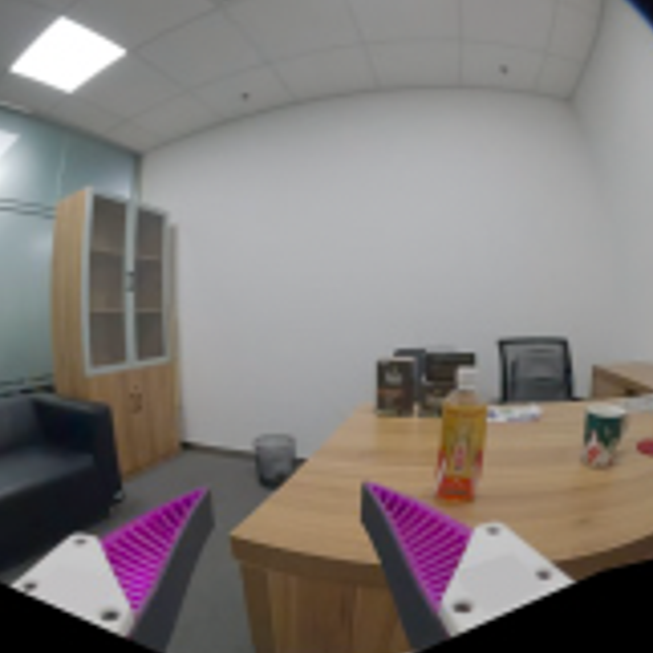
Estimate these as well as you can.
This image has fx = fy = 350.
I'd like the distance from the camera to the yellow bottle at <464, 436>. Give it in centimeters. ~43.9 centimeters.
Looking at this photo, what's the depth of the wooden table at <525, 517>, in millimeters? ~353 millimeters.
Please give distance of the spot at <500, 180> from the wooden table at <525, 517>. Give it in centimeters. ~208.1 centimeters.
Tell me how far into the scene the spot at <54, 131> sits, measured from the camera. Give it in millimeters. ~1586 millimeters.
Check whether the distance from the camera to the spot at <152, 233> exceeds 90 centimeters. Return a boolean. True
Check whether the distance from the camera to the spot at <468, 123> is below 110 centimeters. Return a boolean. False
